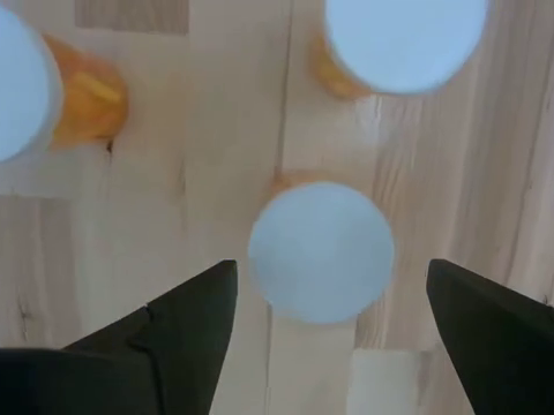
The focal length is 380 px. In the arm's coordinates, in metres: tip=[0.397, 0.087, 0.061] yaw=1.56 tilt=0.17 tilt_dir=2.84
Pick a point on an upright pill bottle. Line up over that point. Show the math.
Upright pill bottle: pixel (321, 250)
Spot straight below the gripper: (331, 266)
Gap right in the picture: about -0.003 m
Gap up in the picture: about 0.004 m
Picture right, in the arm's axes = (cos(yaw), sin(yaw)) = (cos(1.56), sin(1.56)) = (0.011, 1.000)
Picture up, in the arm's axes = (-sin(yaw), cos(yaw)) = (-1.000, 0.011)
Move = gap right * picture right + gap up * picture up = -0.003 * (0.011, 1.000) + 0.004 * (-1.000, 0.011) = (-0.004, -0.003) m
Target = tip + move = (0.397, 0.087) + (-0.004, -0.003) = (0.393, 0.084) m
Length of the move = sqrt((-0.004)^2 + (-0.003)^2) = 0.005 m
Lined up to begin with (within 0.02 m)? 0.005 < 0.02, so yes
